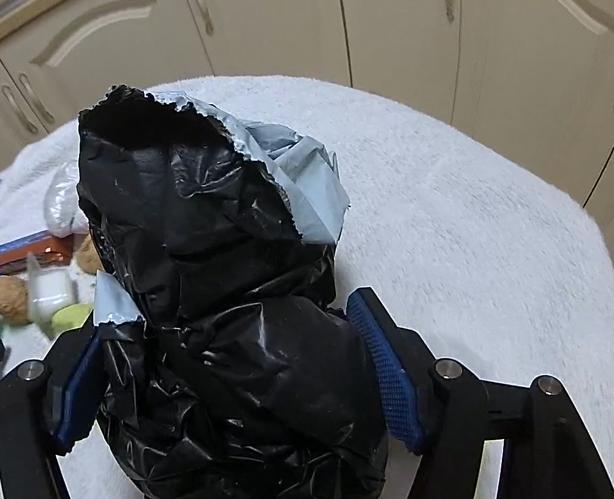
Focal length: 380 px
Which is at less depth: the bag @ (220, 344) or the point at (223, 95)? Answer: bag @ (220, 344)
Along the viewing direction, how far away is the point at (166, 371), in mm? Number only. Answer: 86
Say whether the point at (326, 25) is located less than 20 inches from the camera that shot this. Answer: no
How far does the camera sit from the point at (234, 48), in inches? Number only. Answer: 31.0
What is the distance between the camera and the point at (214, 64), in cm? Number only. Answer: 78.9
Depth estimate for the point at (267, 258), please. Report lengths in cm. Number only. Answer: 8.3
